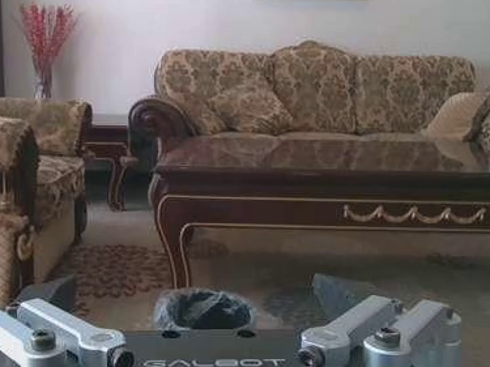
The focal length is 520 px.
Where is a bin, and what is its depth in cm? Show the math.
Pixel: (204, 307)
Opposite edges: (154, 308), (254, 308)
Size in the image = 254 - 154 = 100 px
Real size: about 23.6 cm
Depth = focal length * real size / size in the image = 520 * 23.6 / 100 = 122.7 cm
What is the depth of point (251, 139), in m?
2.438
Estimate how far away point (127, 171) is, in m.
2.955
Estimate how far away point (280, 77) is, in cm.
331.1
